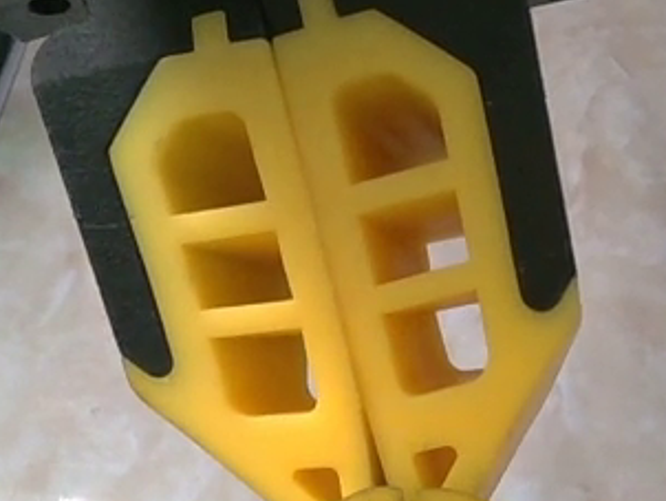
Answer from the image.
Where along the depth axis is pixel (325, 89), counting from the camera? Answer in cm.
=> 8.7 centimetres
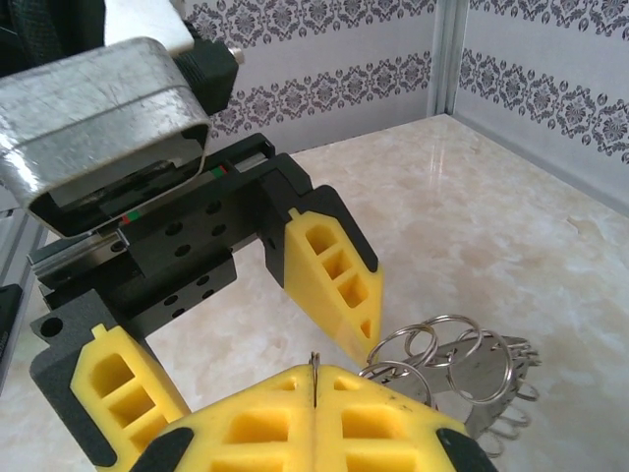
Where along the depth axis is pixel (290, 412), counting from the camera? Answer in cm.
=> 6.9 centimetres
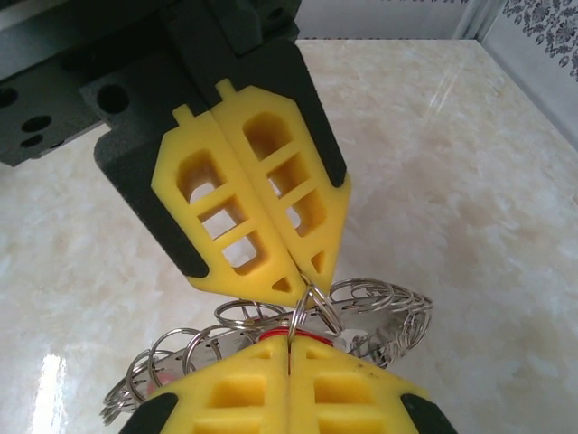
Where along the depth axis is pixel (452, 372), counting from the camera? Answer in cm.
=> 28.1 centimetres
